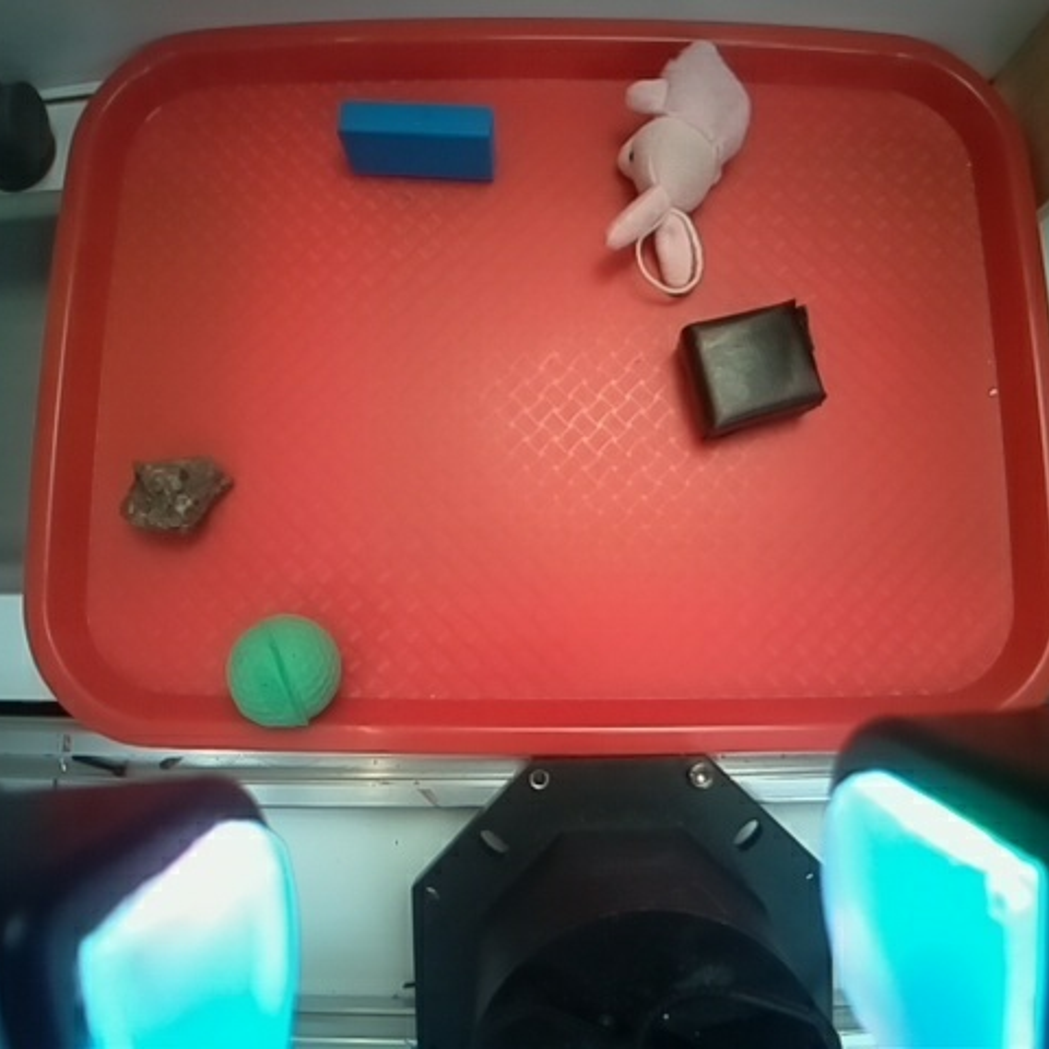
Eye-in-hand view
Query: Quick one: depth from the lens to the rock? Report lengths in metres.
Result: 0.276
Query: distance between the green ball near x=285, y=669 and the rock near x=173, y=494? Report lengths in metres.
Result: 0.086
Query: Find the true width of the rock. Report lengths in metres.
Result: 0.038
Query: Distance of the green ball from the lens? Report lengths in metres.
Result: 0.255
